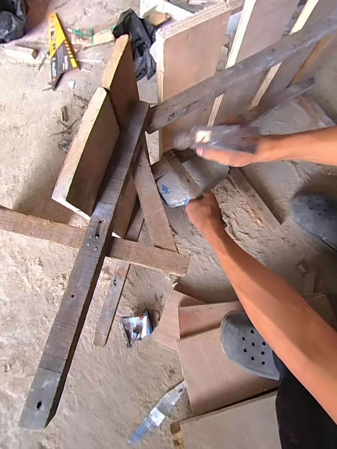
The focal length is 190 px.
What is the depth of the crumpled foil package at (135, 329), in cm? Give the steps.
Opposite edges: (122, 317), (131, 347)
Physical span ≈ 7.9 cm
Span in pixels = √((131 - 122)² + (347 - 317)²) = 31 px
Distance = focal length × physical span / span in pixels = 190 × 7.9 / 31 = 48.4 cm
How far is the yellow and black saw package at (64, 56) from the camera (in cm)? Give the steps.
Opposite edges: (50, 13), (55, 89)
Physical span ≈ 27.3 cm
Span in pixels = √((55 - 50)² + (89 - 13)²) = 76 px
Distance = focal length × physical span / span in pixels = 190 × 27.3 / 76 = 68.2 cm
